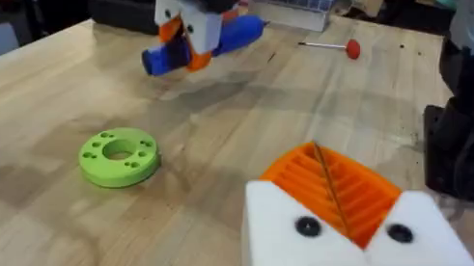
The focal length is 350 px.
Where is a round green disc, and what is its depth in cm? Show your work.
Position in the image: (120, 154)
Edges: (80, 165), (157, 150)
Span in pixels = √((157 - 80)² + (165 - 150)²) = 78 px
Physical span ≈ 8.5 cm
Distance from the camera = focal length · physical span / span in pixels = 350 · 8.5 / 78 = 38.1 cm
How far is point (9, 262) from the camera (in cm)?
30.7
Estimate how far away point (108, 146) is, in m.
0.415
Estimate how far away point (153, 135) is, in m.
0.464
